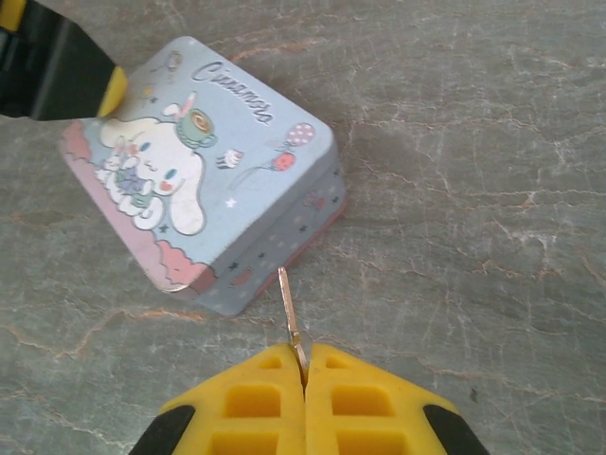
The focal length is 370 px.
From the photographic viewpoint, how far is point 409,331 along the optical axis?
225 millimetres

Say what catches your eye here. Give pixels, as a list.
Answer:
- key (290, 314)

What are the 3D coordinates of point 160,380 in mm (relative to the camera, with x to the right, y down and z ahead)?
(-99, 106, 249)

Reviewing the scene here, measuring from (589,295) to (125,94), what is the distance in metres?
0.331

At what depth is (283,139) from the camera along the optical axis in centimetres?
21.5

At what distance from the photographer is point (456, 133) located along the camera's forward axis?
0.904 ft

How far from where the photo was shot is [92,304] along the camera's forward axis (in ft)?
0.946

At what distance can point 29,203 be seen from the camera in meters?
0.356

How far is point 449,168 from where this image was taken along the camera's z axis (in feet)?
0.869

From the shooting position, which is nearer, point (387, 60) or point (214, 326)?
point (214, 326)

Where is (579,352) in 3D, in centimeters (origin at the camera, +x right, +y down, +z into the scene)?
(14.8, 7.0, 20.0)

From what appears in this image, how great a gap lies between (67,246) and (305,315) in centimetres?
22.5

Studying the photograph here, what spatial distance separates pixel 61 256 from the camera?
0.317 metres

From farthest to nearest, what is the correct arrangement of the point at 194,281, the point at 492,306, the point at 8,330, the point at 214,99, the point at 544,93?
the point at 8,330 → the point at 544,93 → the point at 214,99 → the point at 492,306 → the point at 194,281

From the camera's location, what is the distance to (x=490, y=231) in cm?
23.9

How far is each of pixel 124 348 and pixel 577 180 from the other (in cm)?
33.2

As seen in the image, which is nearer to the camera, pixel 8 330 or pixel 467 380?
pixel 467 380

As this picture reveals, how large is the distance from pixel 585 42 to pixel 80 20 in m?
0.567
